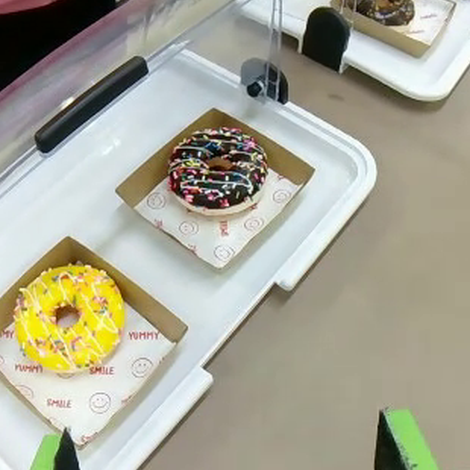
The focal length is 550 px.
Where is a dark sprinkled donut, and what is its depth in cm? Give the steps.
Location: (217, 167)
Endpoints: (169, 171), (267, 171)
Span in the image = 267 - 169 = 98 px
Actual span ≈ 9.1 cm
Distance from the camera = focal length * actual span / span in the image = 550 * 9.1 / 98 = 51.1 cm
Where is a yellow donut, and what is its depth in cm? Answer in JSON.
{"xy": [65, 349], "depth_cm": 42.6}
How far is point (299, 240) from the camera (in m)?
0.499
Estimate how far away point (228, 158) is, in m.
0.500
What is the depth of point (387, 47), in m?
0.628
